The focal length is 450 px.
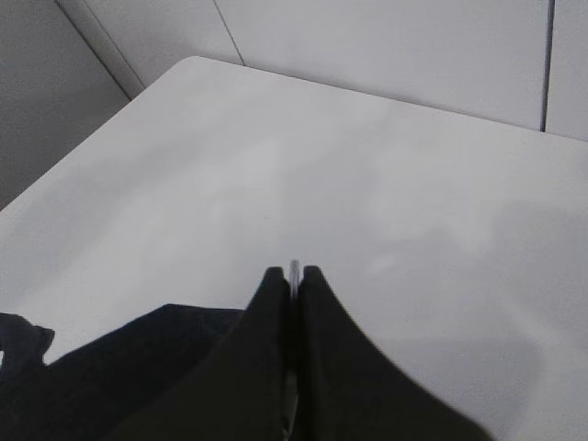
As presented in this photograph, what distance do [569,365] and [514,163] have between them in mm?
168

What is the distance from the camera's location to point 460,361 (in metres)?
0.292

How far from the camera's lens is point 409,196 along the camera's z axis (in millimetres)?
395

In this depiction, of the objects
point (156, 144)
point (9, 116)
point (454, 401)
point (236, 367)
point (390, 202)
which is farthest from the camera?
point (9, 116)

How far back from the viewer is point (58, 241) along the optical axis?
0.536m

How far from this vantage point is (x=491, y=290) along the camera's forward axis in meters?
0.315

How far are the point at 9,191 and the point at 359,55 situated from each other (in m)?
0.778

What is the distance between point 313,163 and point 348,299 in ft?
0.547

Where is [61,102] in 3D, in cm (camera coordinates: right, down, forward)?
(-47.5, -20.5, 91.9)

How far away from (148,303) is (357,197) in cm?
21.8

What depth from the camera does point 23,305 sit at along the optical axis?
1.576 feet

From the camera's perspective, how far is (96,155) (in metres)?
0.647

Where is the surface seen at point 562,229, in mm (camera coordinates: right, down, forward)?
(190, 18, 323)

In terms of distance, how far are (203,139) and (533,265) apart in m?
0.403

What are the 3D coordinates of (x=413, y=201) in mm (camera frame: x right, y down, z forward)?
(102, -2, 389)

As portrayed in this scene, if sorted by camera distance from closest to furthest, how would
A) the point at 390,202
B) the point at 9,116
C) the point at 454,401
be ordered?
the point at 454,401
the point at 390,202
the point at 9,116

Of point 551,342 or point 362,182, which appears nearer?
point 551,342

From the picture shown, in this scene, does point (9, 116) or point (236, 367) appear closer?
point (236, 367)

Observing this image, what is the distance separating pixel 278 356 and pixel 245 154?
17.77 inches

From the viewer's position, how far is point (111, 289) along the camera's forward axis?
45.1cm

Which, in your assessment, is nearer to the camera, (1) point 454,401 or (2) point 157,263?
(1) point 454,401

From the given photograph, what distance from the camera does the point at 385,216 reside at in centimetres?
39.0

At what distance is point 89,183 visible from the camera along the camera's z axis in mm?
601
